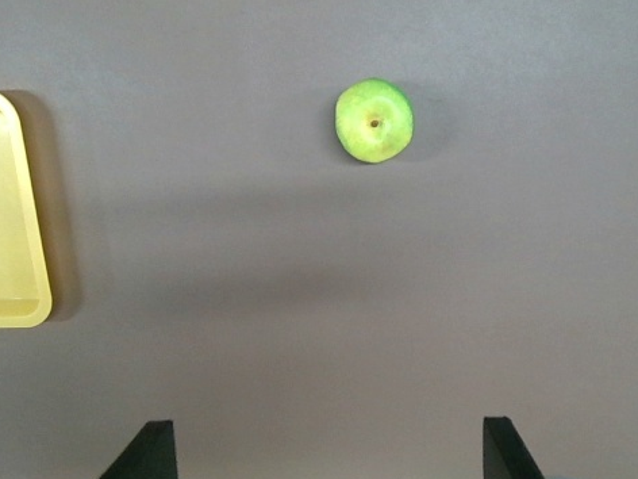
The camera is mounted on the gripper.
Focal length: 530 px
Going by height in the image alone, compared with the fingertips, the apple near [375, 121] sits higher.
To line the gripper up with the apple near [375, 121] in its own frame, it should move 2.4 cm right and 12.9 cm up.
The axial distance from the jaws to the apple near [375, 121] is 33.7 cm.
